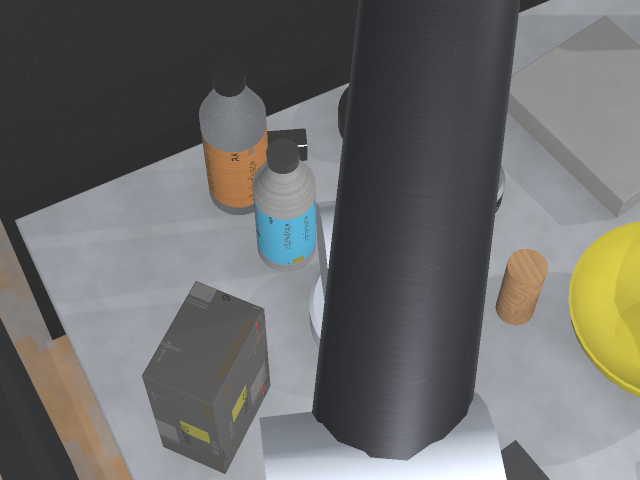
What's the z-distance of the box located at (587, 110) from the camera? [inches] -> Approx. 51.0 inches
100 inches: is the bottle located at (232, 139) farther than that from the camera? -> No
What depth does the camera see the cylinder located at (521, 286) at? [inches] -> Approx. 44.8 inches
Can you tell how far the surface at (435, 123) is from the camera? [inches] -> Approx. 23.6 inches
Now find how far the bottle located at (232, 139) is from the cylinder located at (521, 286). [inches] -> Approx. 11.9 inches
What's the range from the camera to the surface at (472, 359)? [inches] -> Approx. 24.6 inches
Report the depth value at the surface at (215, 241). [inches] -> Approx. 49.3 inches
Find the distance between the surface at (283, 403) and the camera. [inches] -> Approx. 45.8 inches
